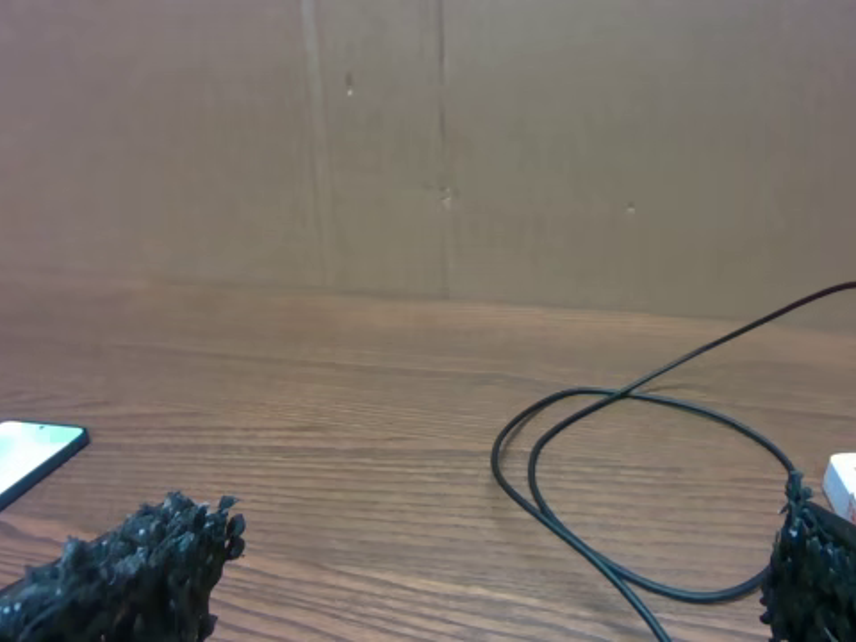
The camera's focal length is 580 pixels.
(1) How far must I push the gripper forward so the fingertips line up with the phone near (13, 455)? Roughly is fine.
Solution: To be level with the phone near (13, 455), the gripper must still advance 9 in.
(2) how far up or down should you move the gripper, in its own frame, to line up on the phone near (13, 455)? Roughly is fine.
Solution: The gripper's vertical error to the phone near (13, 455), expressed in its own frame, is 7 in down.
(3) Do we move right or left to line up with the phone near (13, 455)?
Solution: The side of the gripper that the phone near (13, 455) is on is the left.
